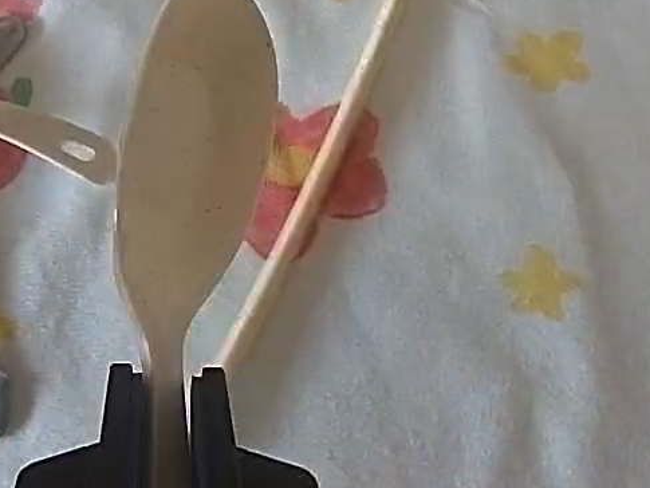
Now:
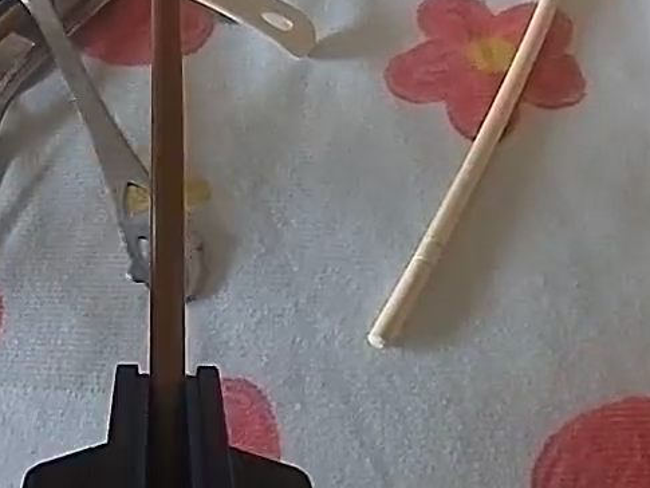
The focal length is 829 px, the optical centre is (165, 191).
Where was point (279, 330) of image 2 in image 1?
hidden
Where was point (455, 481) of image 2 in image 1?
out of view
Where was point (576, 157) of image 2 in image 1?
[374, 269]
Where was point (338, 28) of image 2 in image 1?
hidden
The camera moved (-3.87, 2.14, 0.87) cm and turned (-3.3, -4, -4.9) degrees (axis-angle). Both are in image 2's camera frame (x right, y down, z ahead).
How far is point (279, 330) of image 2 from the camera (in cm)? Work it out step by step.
In image 1: hidden, so can't triangulate
Estimated depth ≈ 18.9 cm
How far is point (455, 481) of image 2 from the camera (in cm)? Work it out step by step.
In image 1: out of view, so can't triangulate
Estimated depth ≈ 15.8 cm
